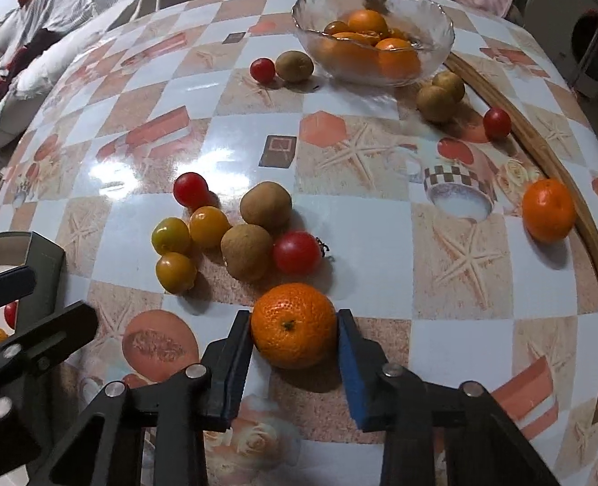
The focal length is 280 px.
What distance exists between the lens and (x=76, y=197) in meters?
0.176

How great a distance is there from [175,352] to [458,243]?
16.5 centimetres

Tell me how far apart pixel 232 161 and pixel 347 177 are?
0.072m

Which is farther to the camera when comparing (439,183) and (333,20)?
(333,20)

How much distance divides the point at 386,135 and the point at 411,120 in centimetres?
2.6

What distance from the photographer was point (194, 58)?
220 millimetres

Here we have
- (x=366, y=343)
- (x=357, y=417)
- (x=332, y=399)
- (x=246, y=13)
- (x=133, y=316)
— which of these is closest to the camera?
(x=357, y=417)

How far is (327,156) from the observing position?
16.0cm

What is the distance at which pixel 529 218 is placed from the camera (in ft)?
0.399

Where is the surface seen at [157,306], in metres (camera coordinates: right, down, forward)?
(-0.079, 0.036, 0.139)

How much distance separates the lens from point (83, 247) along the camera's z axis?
0.159 m

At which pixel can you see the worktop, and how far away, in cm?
(471, 320), 12.0 cm

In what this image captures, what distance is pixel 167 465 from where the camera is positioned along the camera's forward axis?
0.040 metres

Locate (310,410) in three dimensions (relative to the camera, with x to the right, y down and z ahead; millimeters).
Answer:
(6, 79, 115)

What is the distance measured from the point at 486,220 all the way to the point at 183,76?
27.1 cm

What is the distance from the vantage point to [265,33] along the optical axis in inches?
8.80

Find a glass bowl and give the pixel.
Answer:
[434, 20]

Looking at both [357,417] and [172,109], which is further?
[172,109]

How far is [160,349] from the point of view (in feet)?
0.428
